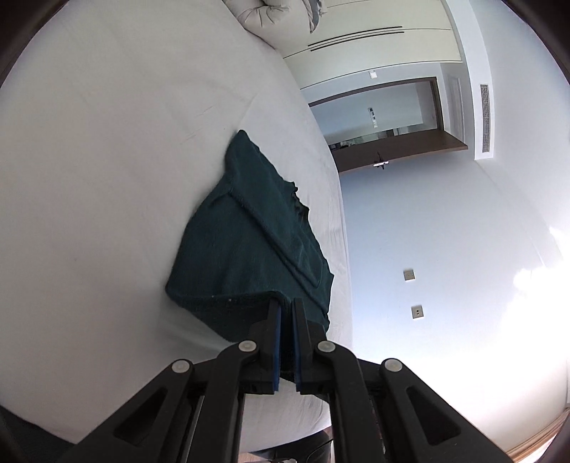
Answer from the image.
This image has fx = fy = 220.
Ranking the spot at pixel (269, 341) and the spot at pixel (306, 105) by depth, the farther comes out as the spot at pixel (306, 105).
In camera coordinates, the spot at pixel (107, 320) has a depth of 13 cm.
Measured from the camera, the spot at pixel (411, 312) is 143 cm away.
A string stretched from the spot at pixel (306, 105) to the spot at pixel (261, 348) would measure 136 cm.
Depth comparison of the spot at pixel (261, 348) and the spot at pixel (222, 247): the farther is the spot at pixel (222, 247).
